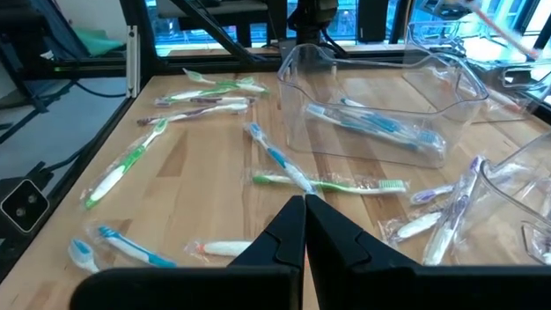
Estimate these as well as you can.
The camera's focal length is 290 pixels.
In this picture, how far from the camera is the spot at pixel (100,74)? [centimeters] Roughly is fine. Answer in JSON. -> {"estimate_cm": 65}
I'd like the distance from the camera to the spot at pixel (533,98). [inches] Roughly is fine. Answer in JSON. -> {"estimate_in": 20}
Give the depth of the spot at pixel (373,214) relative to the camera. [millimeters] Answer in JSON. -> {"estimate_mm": 311}
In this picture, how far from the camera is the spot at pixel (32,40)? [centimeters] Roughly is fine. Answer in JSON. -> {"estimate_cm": 60}
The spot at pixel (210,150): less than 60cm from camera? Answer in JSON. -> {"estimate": true}
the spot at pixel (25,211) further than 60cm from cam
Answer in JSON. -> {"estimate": false}
